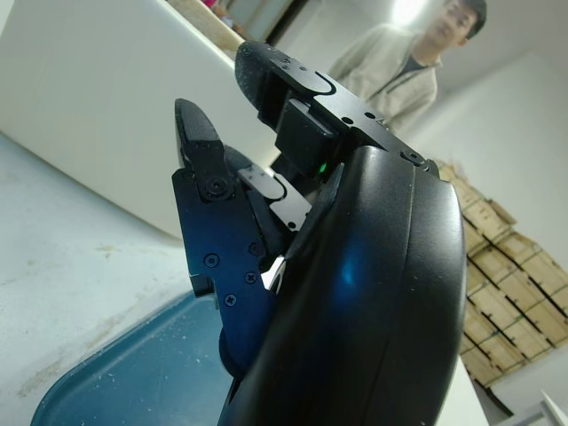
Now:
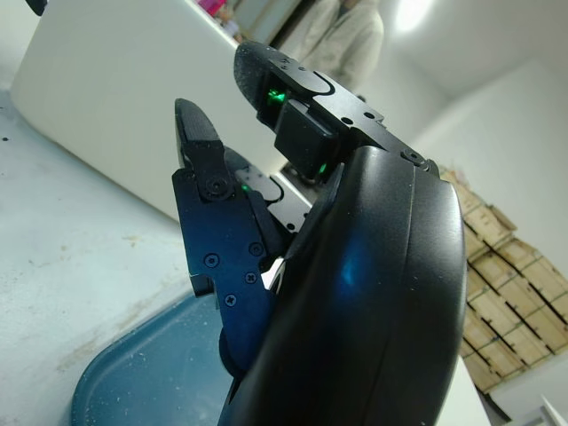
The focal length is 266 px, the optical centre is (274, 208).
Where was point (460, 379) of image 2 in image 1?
[459, 379]
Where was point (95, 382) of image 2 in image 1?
[58, 407]
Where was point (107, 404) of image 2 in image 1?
out of view
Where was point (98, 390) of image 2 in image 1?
[60, 415]
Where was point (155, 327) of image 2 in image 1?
[128, 344]
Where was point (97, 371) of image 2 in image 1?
[59, 395]
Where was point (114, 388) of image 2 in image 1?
[78, 412]
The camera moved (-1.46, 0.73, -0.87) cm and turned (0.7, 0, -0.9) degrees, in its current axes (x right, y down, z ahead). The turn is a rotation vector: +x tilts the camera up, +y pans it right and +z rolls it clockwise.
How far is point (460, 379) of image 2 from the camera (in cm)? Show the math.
Match in image 1: (459, 379)
Lens distortion: small
Without the rotation = (459, 379) rotated by (-0.7, 0, 0.9) degrees = (458, 387)
Parallax in y = 387 - 379 = 8 px, too small to triangulate
Depth ≈ 55.1 cm
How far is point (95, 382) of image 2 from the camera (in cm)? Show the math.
Match in image 1: (58, 407)
Lens distortion: too large to triangulate
Depth ≈ 12.3 cm
